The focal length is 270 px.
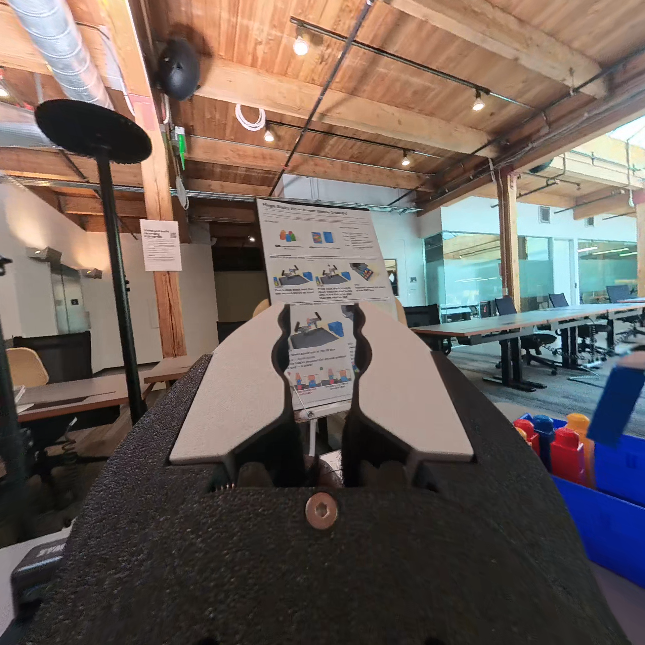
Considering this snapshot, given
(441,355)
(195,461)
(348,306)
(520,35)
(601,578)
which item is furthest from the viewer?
(520,35)

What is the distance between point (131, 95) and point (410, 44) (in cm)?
253.1

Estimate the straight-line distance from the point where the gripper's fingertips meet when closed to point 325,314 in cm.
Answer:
39.9

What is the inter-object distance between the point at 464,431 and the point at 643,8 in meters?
4.55

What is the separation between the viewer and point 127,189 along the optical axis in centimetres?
370.7

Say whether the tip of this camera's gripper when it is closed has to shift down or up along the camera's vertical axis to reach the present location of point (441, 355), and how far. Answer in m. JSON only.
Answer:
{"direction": "down", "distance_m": 0.020}

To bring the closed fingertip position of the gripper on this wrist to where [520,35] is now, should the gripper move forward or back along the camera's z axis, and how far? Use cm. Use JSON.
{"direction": "forward", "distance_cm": 226.1}

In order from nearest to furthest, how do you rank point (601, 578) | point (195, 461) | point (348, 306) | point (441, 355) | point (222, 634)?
point (222, 634)
point (195, 461)
point (441, 355)
point (601, 578)
point (348, 306)

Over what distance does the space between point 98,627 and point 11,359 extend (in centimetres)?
191.7

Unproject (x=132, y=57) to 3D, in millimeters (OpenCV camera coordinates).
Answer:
(-1324, -1840, 1882)

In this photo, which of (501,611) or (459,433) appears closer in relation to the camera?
(501,611)

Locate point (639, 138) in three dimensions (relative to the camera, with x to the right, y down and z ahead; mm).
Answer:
(5085, -2951, 4342)

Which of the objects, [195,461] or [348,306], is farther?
[348,306]

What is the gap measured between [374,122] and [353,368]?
3.73m

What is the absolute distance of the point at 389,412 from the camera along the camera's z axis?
0.237 feet

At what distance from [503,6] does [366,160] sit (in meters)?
2.38

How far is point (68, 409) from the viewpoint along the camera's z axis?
1280mm

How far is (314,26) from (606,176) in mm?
5613

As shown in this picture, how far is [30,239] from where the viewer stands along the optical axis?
3.76 m

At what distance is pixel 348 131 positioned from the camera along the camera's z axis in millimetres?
3770

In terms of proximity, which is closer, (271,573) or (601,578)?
(271,573)

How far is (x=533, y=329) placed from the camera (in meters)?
2.77

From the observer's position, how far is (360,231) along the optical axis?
25.43 inches

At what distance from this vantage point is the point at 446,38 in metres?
2.52

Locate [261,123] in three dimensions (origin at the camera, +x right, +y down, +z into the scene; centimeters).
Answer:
(-64.0, -209.1, 284.3)

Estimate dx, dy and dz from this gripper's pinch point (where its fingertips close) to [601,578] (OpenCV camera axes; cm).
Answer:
(33.1, 31.3, 17.8)

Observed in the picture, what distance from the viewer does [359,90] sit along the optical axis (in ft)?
10.05
